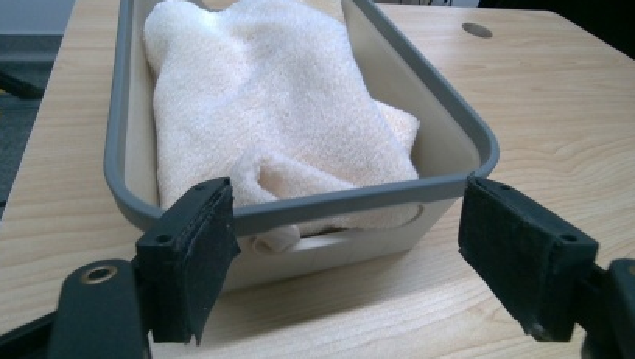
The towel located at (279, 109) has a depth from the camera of 19 cm.
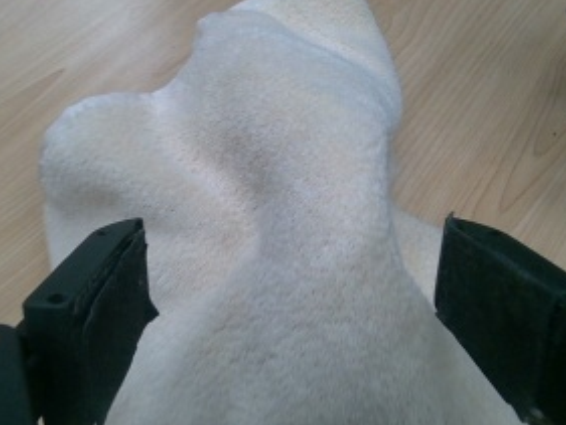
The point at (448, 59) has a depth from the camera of 31 cm.
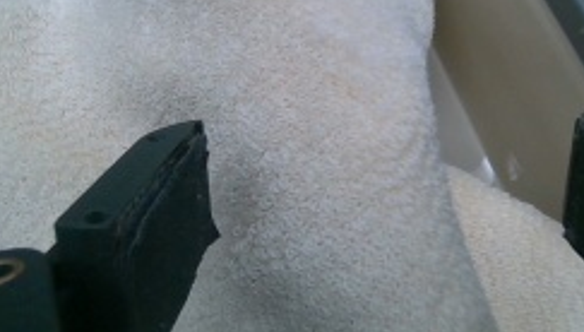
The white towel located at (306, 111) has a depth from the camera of 11 cm.
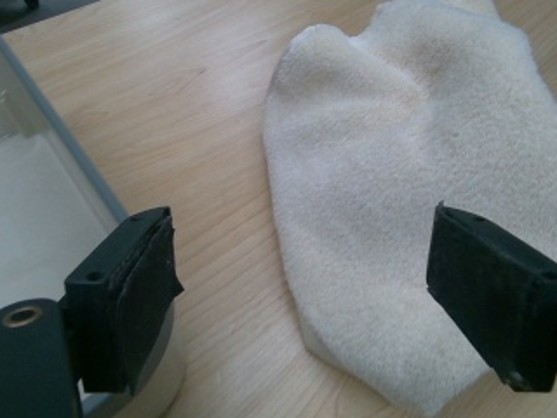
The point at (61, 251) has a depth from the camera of 24 cm.
